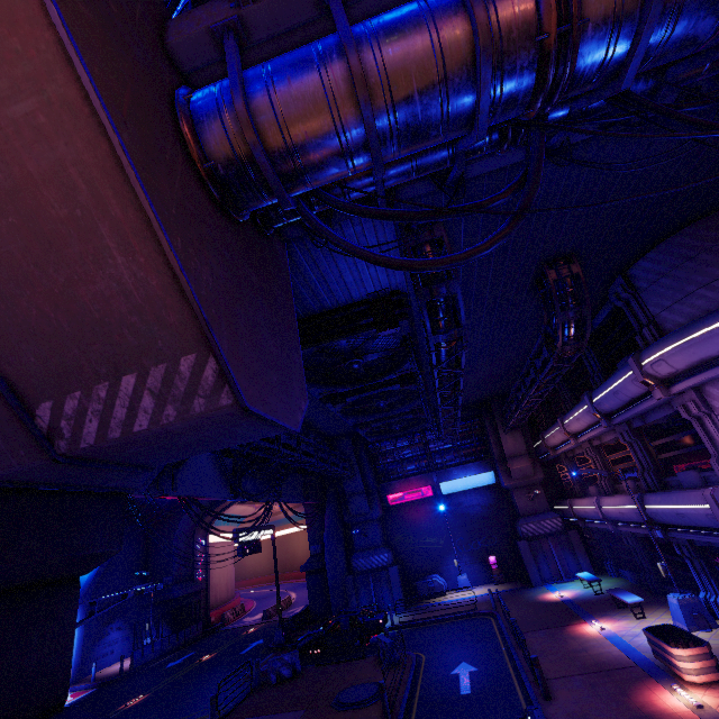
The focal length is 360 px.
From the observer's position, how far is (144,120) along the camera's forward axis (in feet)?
13.2

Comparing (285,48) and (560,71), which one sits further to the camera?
(285,48)

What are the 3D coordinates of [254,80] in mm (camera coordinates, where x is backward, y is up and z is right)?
(-4762, 3698, -1391)

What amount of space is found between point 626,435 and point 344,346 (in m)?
13.5

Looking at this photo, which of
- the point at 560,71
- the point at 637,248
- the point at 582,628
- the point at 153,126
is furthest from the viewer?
the point at 582,628

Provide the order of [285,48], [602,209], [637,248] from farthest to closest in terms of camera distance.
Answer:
[637,248] > [602,209] > [285,48]

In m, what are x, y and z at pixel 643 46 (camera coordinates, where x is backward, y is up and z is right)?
(-4.48, 3.90, 3.54)

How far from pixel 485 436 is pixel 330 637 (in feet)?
59.1

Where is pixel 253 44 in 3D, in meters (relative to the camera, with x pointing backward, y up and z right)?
(-5.27, 4.62, -1.56)

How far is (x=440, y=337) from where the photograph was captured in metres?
10.2

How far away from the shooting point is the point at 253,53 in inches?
213

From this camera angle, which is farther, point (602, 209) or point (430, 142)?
point (602, 209)

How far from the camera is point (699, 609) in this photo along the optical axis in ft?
44.0

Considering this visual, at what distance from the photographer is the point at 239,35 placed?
5078 mm

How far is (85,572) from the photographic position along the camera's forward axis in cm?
687

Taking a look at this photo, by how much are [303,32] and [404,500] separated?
3135 cm

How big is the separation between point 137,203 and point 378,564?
29246 mm

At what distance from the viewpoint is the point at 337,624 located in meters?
20.1

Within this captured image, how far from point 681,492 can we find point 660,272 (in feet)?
25.6

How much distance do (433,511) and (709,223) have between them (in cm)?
2627

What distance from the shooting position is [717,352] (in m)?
10.5

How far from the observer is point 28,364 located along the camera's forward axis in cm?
446
